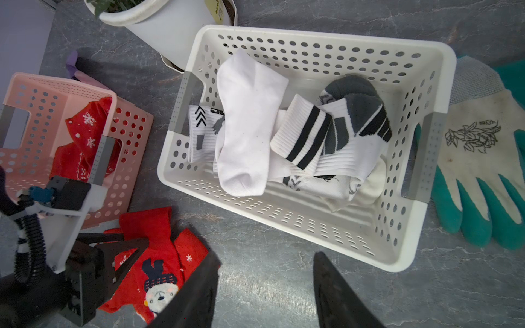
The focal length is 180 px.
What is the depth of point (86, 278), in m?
0.20
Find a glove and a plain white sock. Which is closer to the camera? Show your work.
Glove: pixel (478, 189), depth ≈ 20.1 cm
Plain white sock: pixel (250, 87), depth ≈ 23.3 cm
Comparison: 20.1 < 23.3
Closer: glove
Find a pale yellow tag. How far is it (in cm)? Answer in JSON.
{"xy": [216, 12], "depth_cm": 27.5}
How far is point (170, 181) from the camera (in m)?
0.24
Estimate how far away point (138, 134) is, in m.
0.33
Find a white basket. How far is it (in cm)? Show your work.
Pixel: (409, 69)
Opposite edges: (177, 96), (436, 162)
Apparent size = √((436 - 177)² + (162 - 96)²) = 267 px
Physical size ≈ 29.3 cm
Distance from the camera = focal length · physical size / apparent size = 180 · 29.3 / 267 = 19.8 cm
